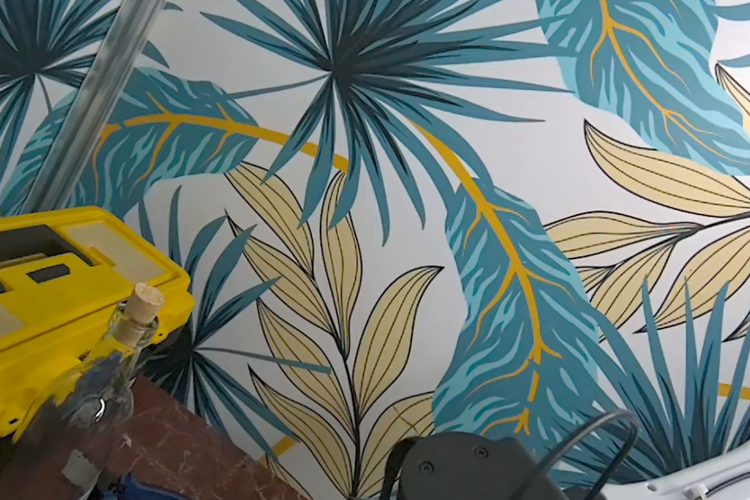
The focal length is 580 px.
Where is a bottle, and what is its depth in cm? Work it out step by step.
Position in the image: (71, 435)
Endpoints: (17, 443), (93, 486)
Span in the image = sqrt((93 - 17)^2 + (486 - 443)^2) = 87 px
True span: about 5.8 cm
Depth = focal length * true span / span in the image = 580 * 5.8 / 87 = 38.7 cm
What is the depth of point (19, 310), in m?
0.453
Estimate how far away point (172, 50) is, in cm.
77.4
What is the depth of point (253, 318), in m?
0.796
